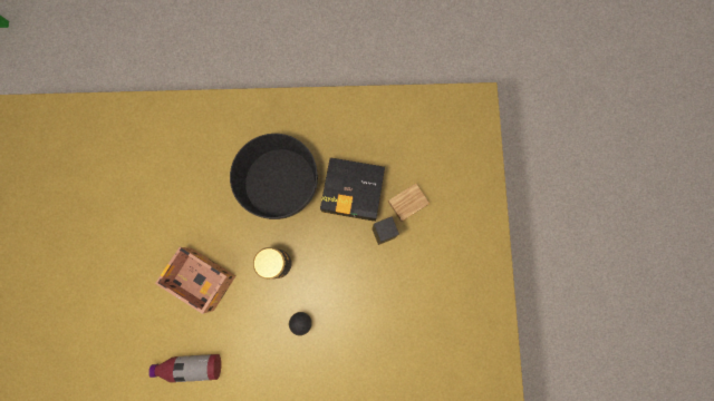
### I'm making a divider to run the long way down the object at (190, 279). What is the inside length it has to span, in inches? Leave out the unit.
4.8

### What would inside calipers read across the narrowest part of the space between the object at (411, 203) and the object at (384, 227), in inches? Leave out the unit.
1.2

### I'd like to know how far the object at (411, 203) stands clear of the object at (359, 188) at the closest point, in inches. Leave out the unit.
0.9

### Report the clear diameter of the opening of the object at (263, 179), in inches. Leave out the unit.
8.2

